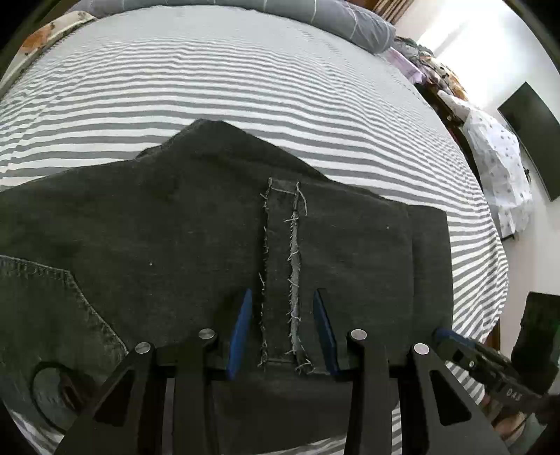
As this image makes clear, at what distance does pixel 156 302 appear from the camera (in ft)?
0.36

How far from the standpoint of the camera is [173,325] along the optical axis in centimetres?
10.8

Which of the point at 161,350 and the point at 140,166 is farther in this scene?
the point at 140,166

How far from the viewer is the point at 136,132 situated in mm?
140

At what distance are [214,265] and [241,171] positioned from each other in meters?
0.07

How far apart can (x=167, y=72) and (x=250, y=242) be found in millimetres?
239

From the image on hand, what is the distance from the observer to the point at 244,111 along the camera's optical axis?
189 millimetres

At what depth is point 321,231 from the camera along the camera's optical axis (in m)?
0.16

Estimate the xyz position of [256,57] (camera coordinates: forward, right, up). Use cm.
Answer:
(25.1, -3.7, 28.0)

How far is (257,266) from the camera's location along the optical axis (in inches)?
5.45

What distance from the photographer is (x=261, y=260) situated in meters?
0.14

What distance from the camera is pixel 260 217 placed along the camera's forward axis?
148mm

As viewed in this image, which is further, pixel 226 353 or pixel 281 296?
pixel 281 296

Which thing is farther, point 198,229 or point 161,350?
point 198,229

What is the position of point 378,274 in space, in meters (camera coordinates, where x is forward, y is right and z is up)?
(0.164, 0.081, -0.032)

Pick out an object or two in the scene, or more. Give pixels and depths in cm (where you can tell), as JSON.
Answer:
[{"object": "grey-and-white striped sheet", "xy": [244, 81], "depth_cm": 21.3}, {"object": "grey duvet", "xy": [350, 21]}]

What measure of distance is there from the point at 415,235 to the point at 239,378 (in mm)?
208

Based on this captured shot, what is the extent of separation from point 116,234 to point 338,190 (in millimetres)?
171
